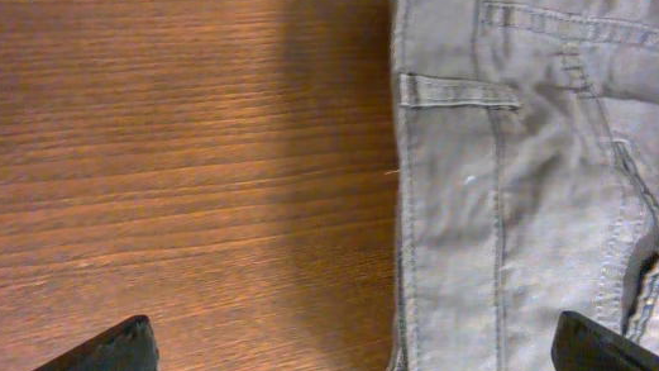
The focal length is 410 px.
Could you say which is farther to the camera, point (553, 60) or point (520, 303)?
point (553, 60)

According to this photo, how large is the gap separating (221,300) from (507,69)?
17.0cm

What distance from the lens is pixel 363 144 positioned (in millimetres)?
184

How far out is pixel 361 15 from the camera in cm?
18.3

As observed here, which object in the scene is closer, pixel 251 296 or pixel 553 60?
pixel 251 296

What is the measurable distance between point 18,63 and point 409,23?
153 mm

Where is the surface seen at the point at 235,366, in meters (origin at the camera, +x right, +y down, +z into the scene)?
(-0.039, 0.076, 0.175)

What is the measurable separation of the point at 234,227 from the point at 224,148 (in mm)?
33

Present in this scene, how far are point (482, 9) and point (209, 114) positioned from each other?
0.135 meters

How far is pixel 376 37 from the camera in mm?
185

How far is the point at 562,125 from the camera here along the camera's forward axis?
19.6cm

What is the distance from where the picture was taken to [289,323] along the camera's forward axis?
0.587 feet

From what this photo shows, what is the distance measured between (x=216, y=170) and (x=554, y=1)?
0.184 m

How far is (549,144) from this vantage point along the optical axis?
0.191 m

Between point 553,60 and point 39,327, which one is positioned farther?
point 553,60

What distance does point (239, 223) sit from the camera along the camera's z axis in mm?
174

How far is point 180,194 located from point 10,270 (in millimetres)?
65

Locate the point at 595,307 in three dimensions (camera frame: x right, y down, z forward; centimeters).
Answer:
(13.2, 6.1, 19.4)

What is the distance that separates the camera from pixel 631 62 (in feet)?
0.701

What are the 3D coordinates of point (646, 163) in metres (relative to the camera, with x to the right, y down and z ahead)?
(0.176, -0.012, 0.214)

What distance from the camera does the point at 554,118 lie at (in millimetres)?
195
